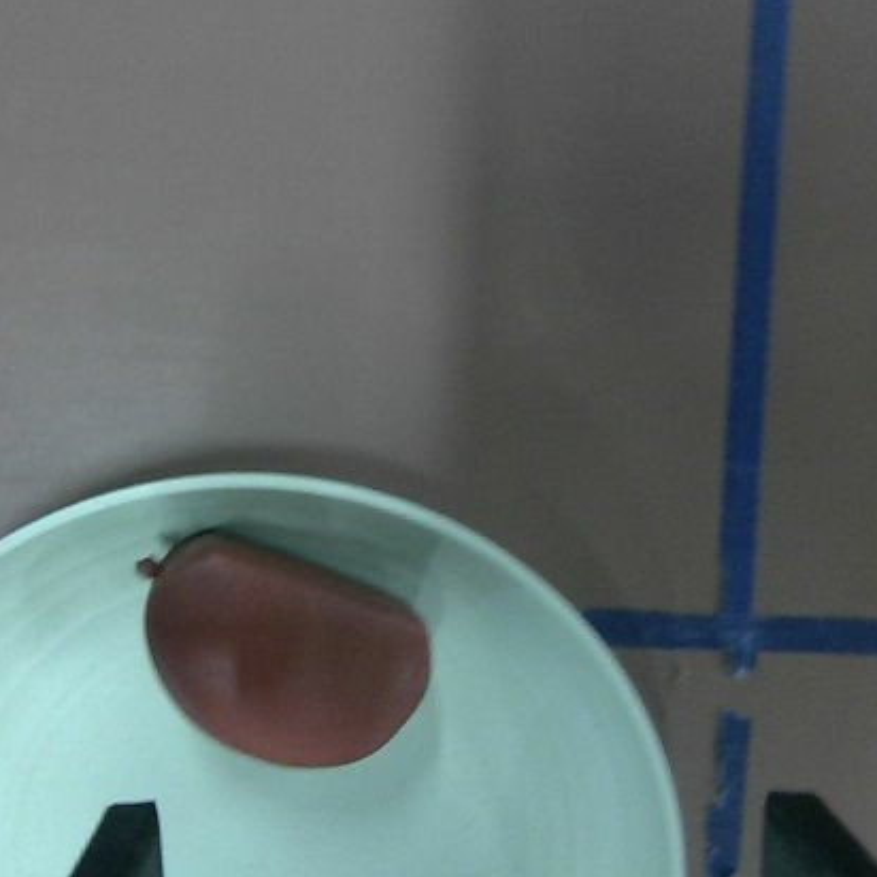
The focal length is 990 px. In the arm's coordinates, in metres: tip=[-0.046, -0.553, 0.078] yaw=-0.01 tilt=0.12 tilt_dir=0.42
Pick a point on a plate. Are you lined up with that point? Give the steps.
Plate: pixel (503, 841)
Going straight down, the gripper lands at: (416, 733)
Error right in the image ≈ 0.025 m
Error up in the image ≈ -0.041 m
Image right, in the arm's axes = (cos(yaw), sin(yaw)) = (cos(-0.01), sin(-0.01)) = (1.000, -0.010)
Image up, in the arm's axes = (-sin(yaw), cos(yaw)) = (0.010, 1.000)
Move = error right × image right + error up × image up = 0.025 × (1.000, -0.010) + (-0.041) × (0.010, 1.000) = (0.025, -0.041) m
Goal = tip + move = (-0.046, -0.553) + (0.025, -0.041) = (-0.021, -0.594) m
Length of the move = √(0.025² + (-0.041)²) = 0.048 m
Lined up (within 0.02 m)? 0.048 ≥ 0.02, so no
